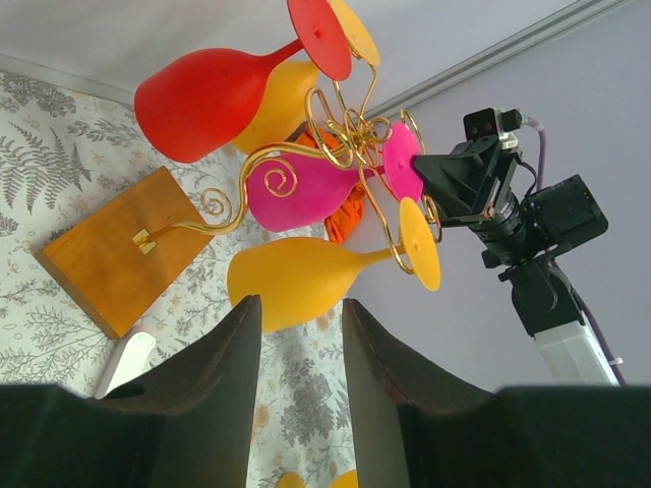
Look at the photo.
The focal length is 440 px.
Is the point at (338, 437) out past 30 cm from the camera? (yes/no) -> Yes.
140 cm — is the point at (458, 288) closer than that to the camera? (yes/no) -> Yes.
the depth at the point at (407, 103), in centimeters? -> About 91.1 cm.
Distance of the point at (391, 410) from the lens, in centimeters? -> About 6.5 cm.
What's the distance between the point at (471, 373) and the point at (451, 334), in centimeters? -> About 8.4 cm.
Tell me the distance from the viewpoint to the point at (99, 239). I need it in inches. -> About 18.5 in.
